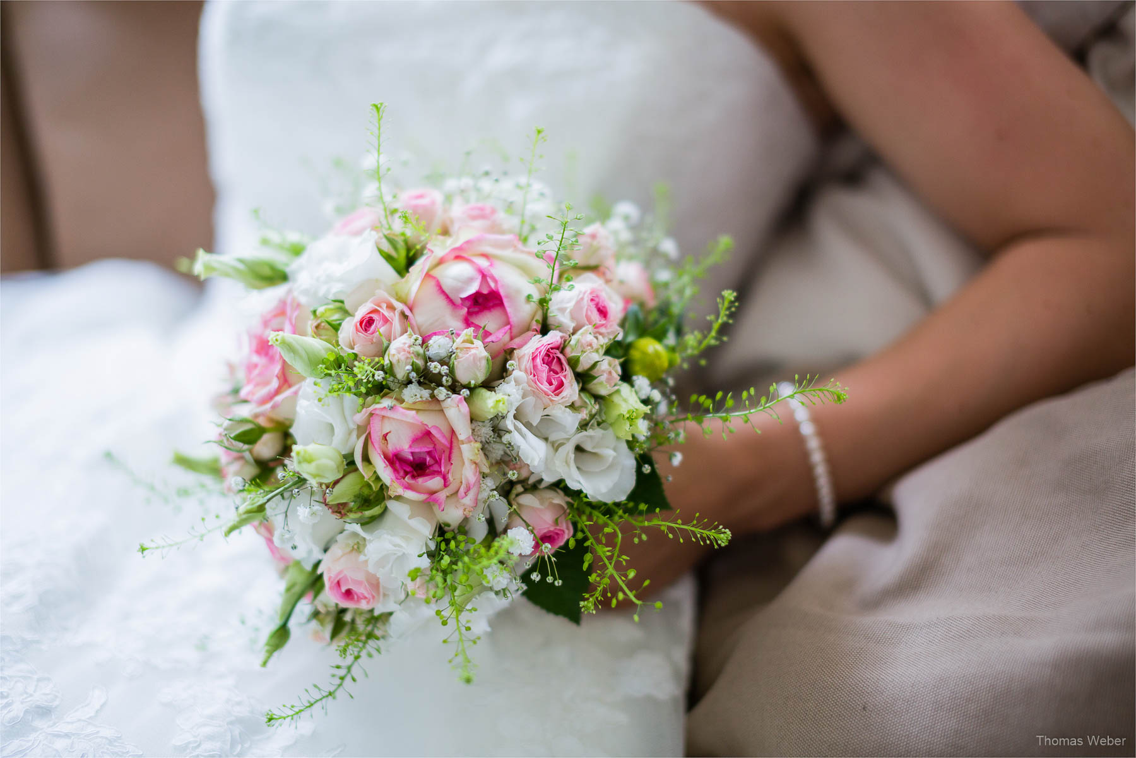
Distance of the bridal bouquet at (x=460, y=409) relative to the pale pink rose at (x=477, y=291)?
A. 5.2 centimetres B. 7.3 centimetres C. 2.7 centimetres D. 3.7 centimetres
A.
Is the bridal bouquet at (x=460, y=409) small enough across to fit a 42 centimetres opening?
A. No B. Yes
B.
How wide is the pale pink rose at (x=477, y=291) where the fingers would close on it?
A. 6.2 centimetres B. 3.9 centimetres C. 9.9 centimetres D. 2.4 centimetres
A.
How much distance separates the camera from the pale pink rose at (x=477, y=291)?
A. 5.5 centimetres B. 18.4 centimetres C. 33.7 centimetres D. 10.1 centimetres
C.
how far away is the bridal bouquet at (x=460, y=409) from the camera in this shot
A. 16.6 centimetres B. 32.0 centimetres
B.
